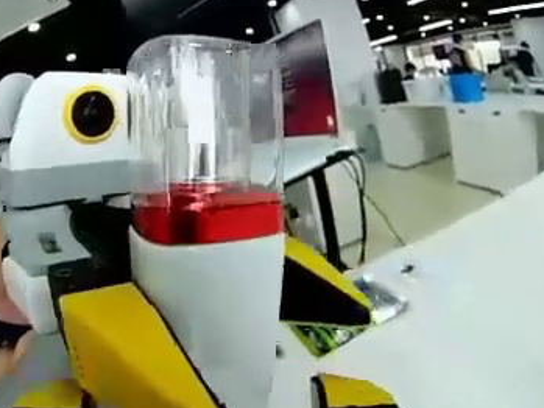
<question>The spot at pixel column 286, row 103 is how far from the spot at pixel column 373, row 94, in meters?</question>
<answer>In the real scene, the spot at pixel column 373, row 94 and the spot at pixel column 286, row 103 are separated by 3.48 m, point to point.</answer>
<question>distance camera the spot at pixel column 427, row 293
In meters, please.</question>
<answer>Relative to the camera, the spot at pixel column 427, row 293 sits at a depth of 0.42 m.</answer>
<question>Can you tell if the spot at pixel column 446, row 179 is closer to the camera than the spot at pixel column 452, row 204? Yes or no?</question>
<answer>No.</answer>
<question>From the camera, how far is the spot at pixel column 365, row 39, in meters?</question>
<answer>By my estimate, the spot at pixel column 365, row 39 is 4.20 m from the camera.</answer>
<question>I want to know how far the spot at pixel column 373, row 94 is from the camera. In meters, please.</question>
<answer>Along the camera's viewing axis, the spot at pixel column 373, row 94 is 3.72 m out.</answer>
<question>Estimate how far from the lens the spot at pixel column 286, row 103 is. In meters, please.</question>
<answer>The range from the camera to the spot at pixel column 286, row 103 is 0.66 m.</answer>
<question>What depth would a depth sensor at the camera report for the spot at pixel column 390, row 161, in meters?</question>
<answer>From the lens, the spot at pixel column 390, row 161 is about 3.69 m away.</answer>
